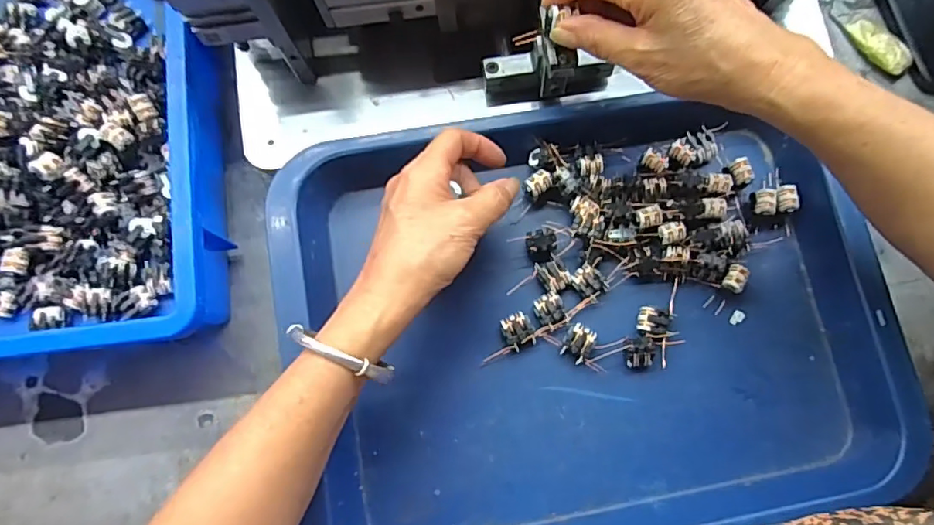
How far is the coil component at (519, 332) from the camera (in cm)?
36.4
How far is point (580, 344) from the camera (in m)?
0.360
